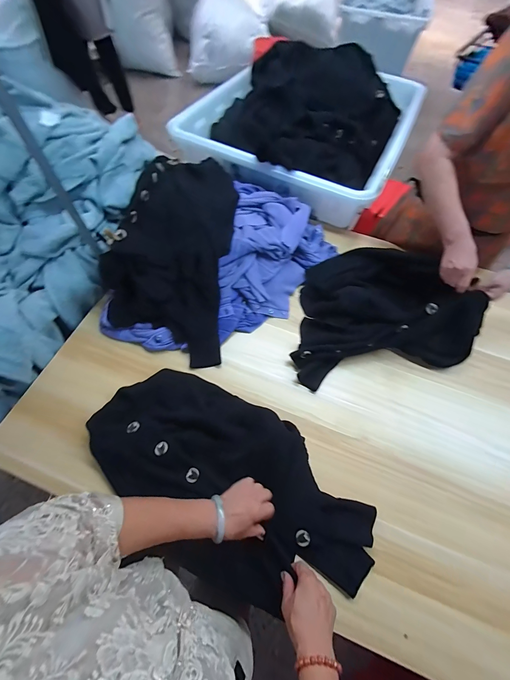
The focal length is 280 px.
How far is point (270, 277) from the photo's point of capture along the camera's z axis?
0.780 meters

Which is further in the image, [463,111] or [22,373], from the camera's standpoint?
[22,373]

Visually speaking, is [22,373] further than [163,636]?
Yes

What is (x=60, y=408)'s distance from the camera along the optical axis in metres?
0.643

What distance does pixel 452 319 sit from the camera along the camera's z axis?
27.35 inches

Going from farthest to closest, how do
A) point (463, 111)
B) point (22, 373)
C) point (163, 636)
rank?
point (22, 373) → point (463, 111) → point (163, 636)

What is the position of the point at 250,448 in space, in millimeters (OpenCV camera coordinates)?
(-8, 217, 563)

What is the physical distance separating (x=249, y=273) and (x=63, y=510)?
610 mm

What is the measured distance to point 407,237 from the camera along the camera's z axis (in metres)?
0.860

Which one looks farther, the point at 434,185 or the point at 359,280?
the point at 359,280

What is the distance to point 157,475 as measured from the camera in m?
0.549

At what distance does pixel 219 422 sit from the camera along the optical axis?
1.976 feet

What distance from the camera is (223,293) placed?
0.749 metres

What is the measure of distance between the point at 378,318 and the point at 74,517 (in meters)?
0.679

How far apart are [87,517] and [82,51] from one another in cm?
272.9

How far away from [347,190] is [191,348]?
634mm

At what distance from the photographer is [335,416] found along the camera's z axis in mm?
683

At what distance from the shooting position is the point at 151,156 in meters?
0.841

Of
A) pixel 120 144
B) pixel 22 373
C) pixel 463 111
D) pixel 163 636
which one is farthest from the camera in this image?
pixel 120 144

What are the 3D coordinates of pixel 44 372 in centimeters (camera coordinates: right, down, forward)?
(-50.6, 7.9, 67.6)

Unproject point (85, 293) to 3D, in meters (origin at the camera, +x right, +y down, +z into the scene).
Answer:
(-0.445, -0.122, 0.740)

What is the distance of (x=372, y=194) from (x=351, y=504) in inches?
32.99

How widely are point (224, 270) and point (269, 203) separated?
268mm
